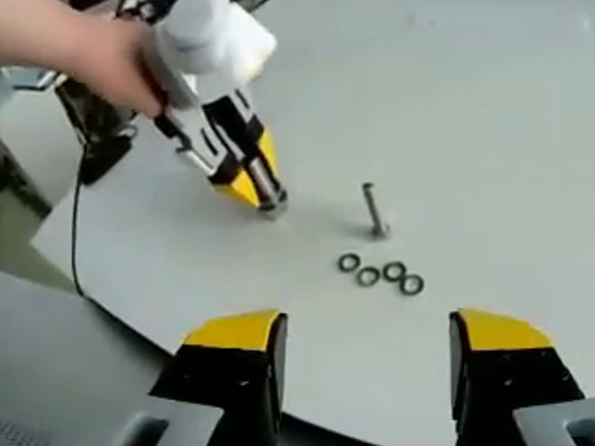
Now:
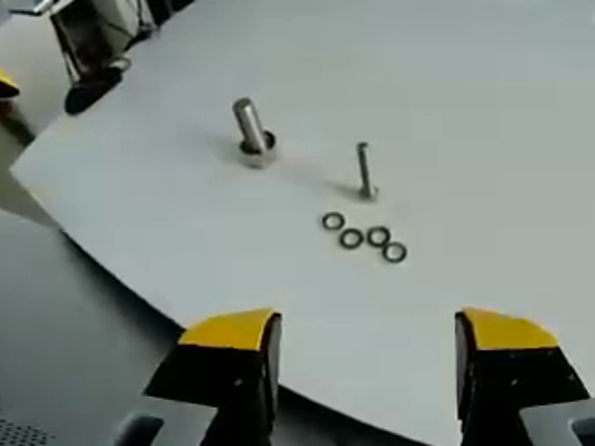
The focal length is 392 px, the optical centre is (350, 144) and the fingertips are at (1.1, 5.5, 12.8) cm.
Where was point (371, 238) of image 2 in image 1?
[387, 274]
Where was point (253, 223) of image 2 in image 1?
[271, 272]
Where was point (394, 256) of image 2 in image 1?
[412, 288]
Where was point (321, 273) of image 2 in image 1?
[341, 313]
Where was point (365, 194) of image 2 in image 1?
[377, 232]
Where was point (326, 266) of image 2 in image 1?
[346, 305]
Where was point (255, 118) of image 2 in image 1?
[264, 170]
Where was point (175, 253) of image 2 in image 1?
[200, 309]
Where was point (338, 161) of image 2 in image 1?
[348, 203]
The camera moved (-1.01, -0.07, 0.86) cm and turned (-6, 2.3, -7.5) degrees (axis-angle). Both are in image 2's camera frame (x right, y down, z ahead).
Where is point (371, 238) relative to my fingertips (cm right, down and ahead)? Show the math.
Match in image 1: (387, 274)
Lens distortion: too large to triangulate
Depth ≈ 29.7 cm
Right of the camera ≈ 1.6 cm
Down from the camera ≈ 7.3 cm
From the fingertips = (right, down, depth) − fingertips = (1.6, 7.3, 29.7) − (1.1, 5.5, 12.8) = (0.5, 1.8, 16.9) cm
If I closed now, would that point be between the fingertips? no
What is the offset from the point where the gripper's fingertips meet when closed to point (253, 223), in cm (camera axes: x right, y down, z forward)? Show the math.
Match in image 1: (271, 272)
Lens distortion: small
Without the rotation = (271, 272) rotated by (6, -2.3, 7.5) degrees = (244, 217)
Shift in x = 244 − 253 = -9 px, too small to triangulate
Depth ≈ 32.1 cm
Right of the camera ≈ -8.3 cm
Down from the camera ≈ 6.7 cm
From the fingertips = (right, down, depth) − fingertips = (-8.3, 6.7, 32.1) − (1.1, 5.5, 12.8) = (-9.4, 1.2, 19.3) cm
If I closed now, would that point be between the fingertips? no
